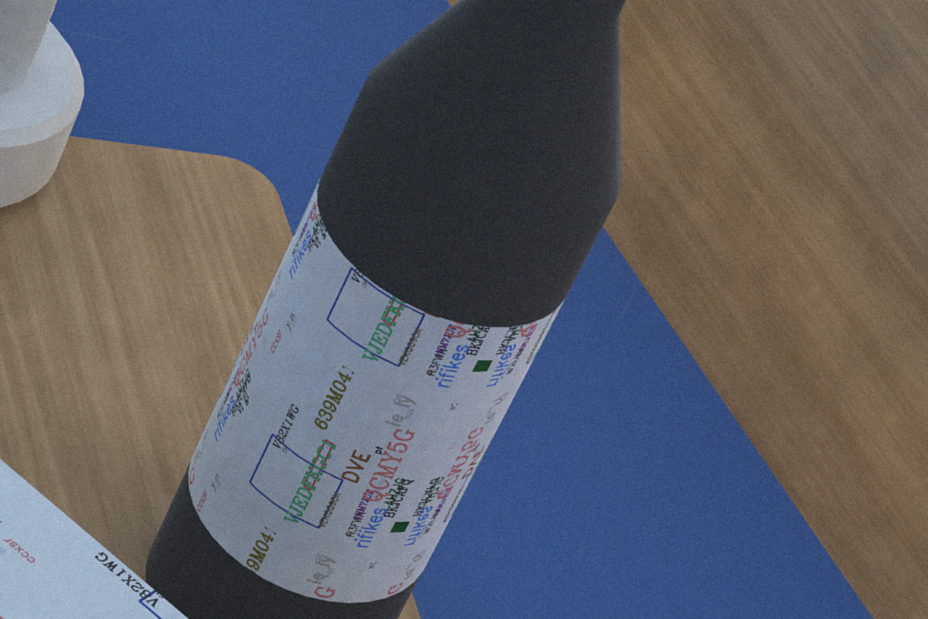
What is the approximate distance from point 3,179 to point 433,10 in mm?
258

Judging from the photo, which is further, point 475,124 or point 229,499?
point 229,499

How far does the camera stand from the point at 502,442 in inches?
49.33

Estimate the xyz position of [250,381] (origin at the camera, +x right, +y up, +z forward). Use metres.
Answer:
(-0.060, -0.020, 1.078)

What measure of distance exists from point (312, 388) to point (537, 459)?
209mm

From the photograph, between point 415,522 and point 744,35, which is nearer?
point 415,522

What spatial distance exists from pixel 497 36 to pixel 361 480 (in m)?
0.14

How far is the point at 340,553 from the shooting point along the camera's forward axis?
42.73 inches

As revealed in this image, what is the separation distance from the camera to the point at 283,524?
1082mm

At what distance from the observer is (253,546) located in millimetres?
1090

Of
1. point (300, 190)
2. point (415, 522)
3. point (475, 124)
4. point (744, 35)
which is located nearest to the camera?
point (475, 124)

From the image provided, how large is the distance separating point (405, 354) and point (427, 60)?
8.2 cm

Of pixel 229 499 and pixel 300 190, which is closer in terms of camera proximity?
pixel 229 499

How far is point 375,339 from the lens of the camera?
1.04m

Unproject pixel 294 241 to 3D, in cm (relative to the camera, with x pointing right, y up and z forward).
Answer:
(-4.7, 1.9, 106.3)

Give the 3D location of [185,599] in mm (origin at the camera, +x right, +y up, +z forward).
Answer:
(-81, -85, 1114)

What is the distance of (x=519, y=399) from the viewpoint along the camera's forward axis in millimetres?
1274

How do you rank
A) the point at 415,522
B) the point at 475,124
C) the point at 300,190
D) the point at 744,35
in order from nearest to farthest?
the point at 475,124 < the point at 415,522 < the point at 300,190 < the point at 744,35

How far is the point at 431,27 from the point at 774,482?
12.63 inches

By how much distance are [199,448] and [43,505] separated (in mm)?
70

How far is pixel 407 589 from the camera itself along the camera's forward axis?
1.12 m

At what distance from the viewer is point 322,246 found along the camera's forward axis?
3.422 feet

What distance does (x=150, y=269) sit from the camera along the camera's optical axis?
1.25 meters
